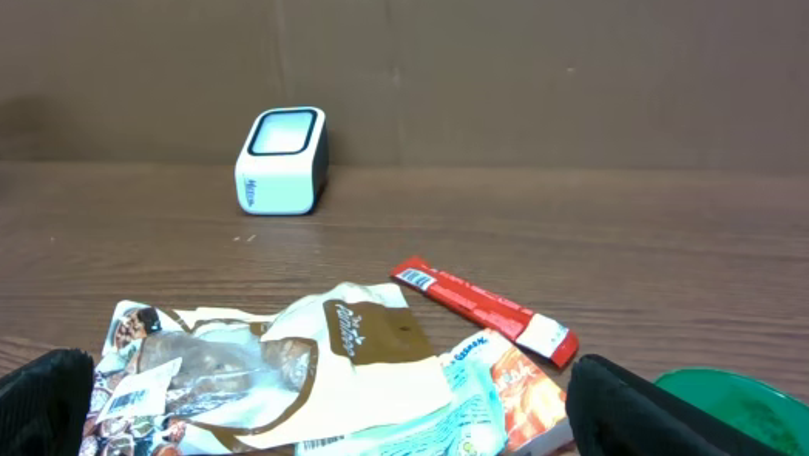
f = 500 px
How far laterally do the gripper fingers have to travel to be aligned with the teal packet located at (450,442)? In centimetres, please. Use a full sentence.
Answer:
The lateral move that lines the hand up with the teal packet located at (450,442) is 5.7 centimetres right.
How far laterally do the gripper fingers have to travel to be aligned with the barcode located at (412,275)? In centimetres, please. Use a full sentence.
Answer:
The lateral move that lines the hand up with the barcode located at (412,275) is 6.7 centimetres right.
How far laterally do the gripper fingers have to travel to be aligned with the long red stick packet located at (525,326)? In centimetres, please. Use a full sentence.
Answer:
The lateral move that lines the hand up with the long red stick packet located at (525,326) is 13.3 centimetres right.
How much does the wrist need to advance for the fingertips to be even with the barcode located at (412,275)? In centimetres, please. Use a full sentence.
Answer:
Measured along the approach axis, the fingertips are short of the barcode located at (412,275) by 28.5 centimetres.
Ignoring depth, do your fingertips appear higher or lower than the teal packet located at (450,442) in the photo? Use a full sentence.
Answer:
The fingertips are higher in the photo.
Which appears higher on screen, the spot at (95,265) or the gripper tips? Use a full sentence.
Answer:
In the photo, the spot at (95,265) appears higher than the gripper tips.
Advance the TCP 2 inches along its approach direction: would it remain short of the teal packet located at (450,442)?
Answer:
Yep
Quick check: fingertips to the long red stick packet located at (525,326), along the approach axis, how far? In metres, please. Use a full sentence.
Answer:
The forward offset of the long red stick packet located at (525,326) from the gripper's fingertips along the tool axis is 0.204 metres.
